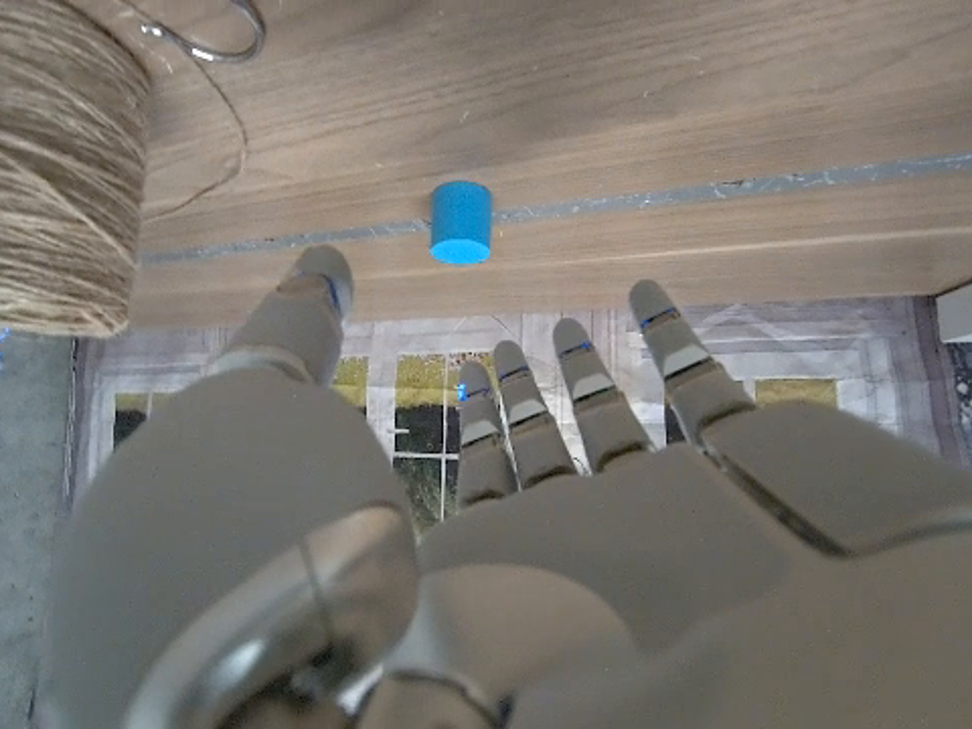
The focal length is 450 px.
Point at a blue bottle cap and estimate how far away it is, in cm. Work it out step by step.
Pixel: (462, 223)
Endpoints: (430, 222), (491, 222)
Apparent span = 491 - 430 = 61 px
Actual span ≈ 3.9 cm
Depth = focal length · actual span / apparent span = 450 · 3.9 / 61 = 28.8 cm
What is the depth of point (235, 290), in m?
0.518
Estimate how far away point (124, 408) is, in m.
0.787
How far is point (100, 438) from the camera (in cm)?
79.8
